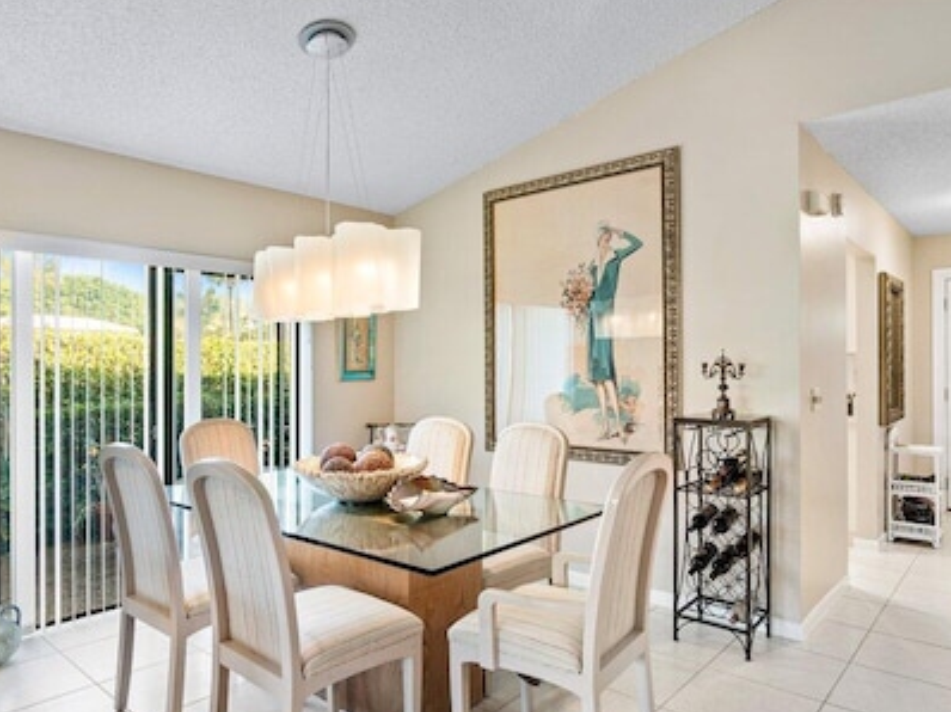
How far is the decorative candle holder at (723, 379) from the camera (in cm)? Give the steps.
Edge pixels: (728, 354), (712, 420)
Real span: about 33.1 cm
Span in pixels = sqrt((728 - 712)^2 + (420 - 354)^2) = 68 px
Focal length: about 670 px
Depth = focal length * real span / span in pixels = 670 * 33.1 / 68 = 326.1 cm
